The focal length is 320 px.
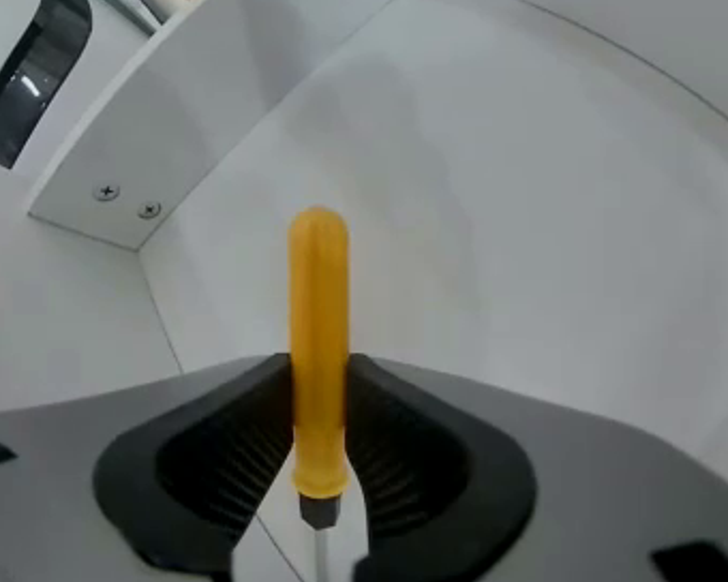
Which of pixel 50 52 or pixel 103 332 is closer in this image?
pixel 103 332

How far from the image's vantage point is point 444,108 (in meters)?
0.140

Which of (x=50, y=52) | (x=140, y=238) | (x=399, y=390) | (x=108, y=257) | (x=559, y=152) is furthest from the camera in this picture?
(x=50, y=52)

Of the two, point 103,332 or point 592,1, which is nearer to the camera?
point 592,1

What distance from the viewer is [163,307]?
19.4cm

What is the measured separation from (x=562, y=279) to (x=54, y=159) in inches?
9.97

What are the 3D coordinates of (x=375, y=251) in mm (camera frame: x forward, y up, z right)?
(149, 18, 6)

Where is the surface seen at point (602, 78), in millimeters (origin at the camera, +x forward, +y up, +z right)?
(114, 90, 116)

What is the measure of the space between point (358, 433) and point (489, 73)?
0.167 m

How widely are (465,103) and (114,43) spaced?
0.619 meters

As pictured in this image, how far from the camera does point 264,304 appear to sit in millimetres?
167

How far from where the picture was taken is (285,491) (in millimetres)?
153

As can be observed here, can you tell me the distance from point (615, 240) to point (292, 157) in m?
0.161

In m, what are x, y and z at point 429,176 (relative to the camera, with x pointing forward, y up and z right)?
(0.142, 0.051, 0.031)

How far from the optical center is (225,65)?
5.21 inches

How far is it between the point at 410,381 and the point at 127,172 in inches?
7.21

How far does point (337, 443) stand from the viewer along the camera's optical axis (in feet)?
0.389

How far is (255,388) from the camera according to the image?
92 mm

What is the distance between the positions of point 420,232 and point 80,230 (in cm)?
20.4

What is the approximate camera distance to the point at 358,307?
0.151 m

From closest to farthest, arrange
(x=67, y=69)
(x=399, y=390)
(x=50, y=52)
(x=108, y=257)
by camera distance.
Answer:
(x=399, y=390), (x=108, y=257), (x=50, y=52), (x=67, y=69)

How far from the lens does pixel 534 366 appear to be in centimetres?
12.5

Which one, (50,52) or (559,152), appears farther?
(50,52)
